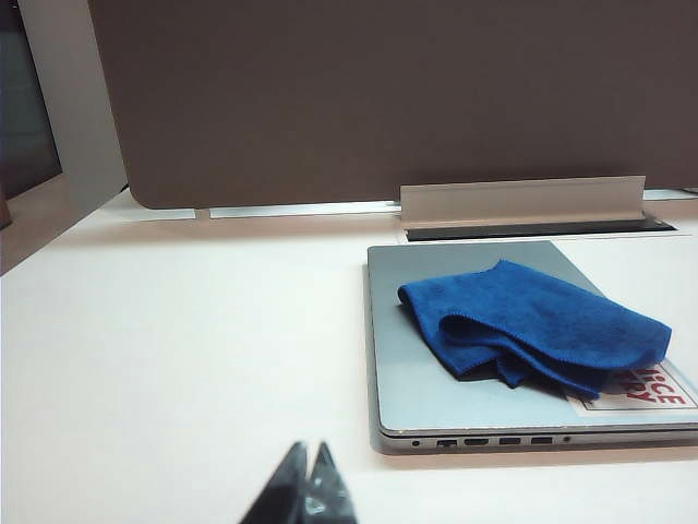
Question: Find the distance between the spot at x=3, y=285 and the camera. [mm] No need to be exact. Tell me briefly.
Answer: Looks like 597 mm.

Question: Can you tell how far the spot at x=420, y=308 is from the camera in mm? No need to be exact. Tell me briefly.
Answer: Roughly 435 mm from the viewpoint.

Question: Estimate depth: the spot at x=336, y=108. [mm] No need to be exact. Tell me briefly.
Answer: Roughly 720 mm.

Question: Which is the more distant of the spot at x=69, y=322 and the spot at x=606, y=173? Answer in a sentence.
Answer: The spot at x=606, y=173 is more distant.

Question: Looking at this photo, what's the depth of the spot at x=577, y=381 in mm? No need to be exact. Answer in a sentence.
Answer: Its depth is about 350 mm.

